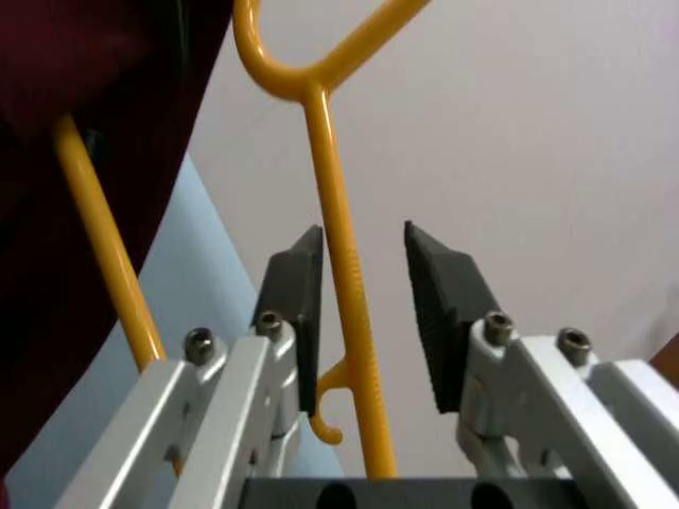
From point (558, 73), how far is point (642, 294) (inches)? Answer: Estimated: 14.9 inches.
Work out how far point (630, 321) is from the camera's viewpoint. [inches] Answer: 27.3 inches, roughly.
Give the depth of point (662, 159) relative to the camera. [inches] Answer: It's 27.2 inches away.
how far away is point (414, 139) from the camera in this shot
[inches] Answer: 27.4 inches, roughly.
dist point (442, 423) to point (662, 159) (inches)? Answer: approx 23.7 inches
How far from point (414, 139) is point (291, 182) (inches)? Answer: The distance is about 10.3 inches.
